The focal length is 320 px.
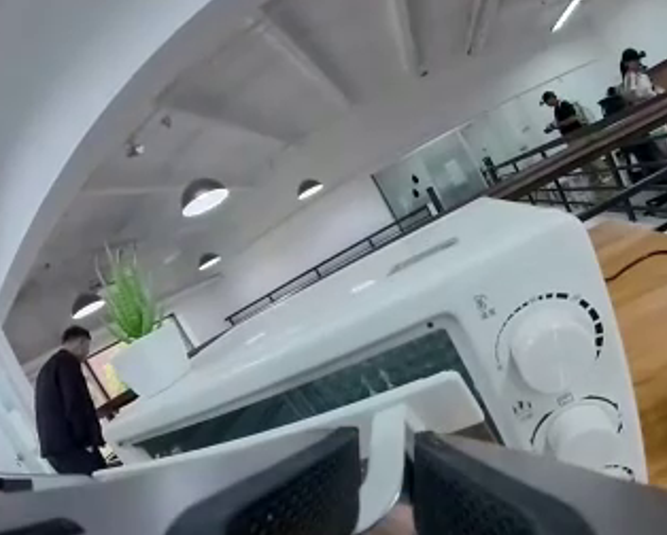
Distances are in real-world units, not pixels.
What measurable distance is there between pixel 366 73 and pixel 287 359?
218.57 inches

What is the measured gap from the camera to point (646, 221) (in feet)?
6.675

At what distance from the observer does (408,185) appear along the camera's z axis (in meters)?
5.536

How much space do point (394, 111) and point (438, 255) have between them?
5838mm

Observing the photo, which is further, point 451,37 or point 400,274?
point 451,37

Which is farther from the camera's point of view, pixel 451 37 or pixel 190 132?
pixel 451 37

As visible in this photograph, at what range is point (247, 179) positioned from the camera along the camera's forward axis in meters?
5.797

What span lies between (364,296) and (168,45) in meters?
1.514

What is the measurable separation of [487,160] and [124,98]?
17.653 ft

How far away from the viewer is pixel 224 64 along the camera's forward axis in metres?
3.171

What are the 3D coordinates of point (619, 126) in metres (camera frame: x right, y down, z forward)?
(0.923, -0.485, 0.763)

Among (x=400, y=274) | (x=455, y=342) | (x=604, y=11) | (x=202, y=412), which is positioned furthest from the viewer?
(x=604, y=11)

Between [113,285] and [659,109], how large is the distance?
145.5 centimetres

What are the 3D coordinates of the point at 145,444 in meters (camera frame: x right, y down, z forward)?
(-0.188, 0.169, 0.274)

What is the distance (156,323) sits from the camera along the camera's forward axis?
267mm

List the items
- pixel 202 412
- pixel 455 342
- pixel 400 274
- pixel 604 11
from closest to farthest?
pixel 455 342
pixel 400 274
pixel 202 412
pixel 604 11

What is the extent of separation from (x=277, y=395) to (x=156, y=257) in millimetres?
6478

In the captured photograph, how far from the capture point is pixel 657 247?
0.461m

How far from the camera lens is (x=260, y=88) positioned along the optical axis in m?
3.900

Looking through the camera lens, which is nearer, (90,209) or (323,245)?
(90,209)

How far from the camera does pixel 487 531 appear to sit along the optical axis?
0.058 meters

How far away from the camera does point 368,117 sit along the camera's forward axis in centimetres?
535.6

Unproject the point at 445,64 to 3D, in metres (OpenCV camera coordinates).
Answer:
(1.818, -3.540, 4.809)
